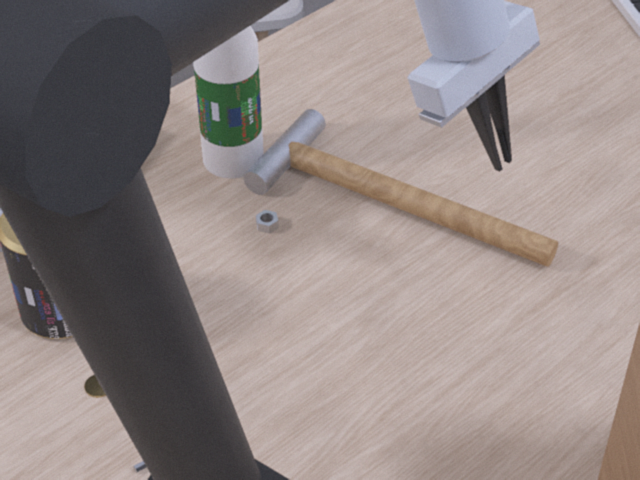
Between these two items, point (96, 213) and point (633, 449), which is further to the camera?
point (633, 449)

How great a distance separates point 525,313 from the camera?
1061 mm

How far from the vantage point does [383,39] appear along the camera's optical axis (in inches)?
53.10

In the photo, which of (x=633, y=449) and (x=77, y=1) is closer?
(x=77, y=1)

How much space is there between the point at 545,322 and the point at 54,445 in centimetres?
42.3

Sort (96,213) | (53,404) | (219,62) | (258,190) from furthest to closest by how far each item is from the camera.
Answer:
(258,190) > (219,62) > (53,404) > (96,213)

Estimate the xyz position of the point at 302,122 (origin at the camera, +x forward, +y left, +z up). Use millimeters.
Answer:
(1206, 17, 116)

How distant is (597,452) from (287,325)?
0.915ft

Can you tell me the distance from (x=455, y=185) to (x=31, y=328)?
420 millimetres

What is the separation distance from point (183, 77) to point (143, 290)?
2.189 m

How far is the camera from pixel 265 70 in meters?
1.310

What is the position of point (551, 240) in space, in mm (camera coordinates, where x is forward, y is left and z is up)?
(1089, -206, 0)

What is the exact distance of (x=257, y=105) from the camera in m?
1.147

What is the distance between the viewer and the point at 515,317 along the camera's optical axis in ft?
3.471

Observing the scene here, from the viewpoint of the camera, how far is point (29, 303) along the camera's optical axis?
3.323 ft

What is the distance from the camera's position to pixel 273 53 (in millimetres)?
1332

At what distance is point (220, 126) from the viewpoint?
3.751 feet
